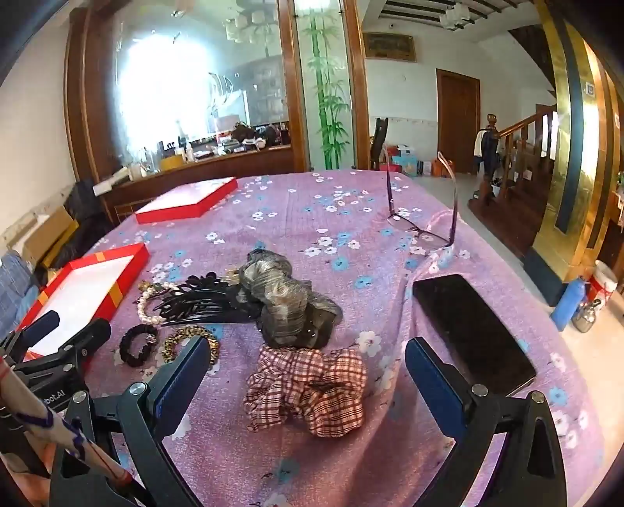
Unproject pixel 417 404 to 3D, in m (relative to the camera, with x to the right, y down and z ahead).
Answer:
(0.079, 0.098, 0.140)

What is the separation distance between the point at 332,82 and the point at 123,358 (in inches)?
43.53

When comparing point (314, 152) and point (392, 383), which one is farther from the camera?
point (314, 152)

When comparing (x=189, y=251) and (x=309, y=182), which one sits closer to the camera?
(x=189, y=251)

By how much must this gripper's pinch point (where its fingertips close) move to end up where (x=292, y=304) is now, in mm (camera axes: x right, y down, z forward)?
(-12, -12, 32)

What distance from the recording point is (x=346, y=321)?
22.5cm

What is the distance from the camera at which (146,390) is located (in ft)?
0.20

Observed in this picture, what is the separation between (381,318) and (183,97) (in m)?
1.33

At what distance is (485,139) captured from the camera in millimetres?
1763

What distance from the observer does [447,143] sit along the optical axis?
336.9 cm

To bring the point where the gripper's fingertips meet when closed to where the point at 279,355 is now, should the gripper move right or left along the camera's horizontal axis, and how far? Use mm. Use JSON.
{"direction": "left", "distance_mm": 21}

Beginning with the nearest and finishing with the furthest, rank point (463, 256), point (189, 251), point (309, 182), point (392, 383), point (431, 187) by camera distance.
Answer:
point (392, 383) < point (463, 256) < point (189, 251) < point (309, 182) < point (431, 187)

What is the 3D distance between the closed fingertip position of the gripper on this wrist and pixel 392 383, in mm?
82

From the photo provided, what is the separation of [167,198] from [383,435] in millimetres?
742

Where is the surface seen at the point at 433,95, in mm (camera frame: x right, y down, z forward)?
(2207, -3061, 2955)

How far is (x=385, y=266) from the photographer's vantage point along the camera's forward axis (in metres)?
0.29

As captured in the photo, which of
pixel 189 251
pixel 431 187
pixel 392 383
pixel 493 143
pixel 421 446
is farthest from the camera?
pixel 431 187

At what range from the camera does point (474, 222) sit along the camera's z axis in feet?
6.86

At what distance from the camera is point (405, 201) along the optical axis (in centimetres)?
48.7

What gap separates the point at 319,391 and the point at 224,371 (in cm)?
9.5

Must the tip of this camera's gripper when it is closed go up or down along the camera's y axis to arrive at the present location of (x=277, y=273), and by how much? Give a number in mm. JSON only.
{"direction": "up", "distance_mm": 33}

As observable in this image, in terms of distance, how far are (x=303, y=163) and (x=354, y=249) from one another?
0.68 meters

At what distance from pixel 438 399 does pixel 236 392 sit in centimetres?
15.4

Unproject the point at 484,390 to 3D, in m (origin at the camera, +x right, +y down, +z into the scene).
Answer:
(0.062, 0.043, 0.059)

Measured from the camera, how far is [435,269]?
0.895ft

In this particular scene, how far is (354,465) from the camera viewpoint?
0.11m

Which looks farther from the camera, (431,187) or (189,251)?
(431,187)
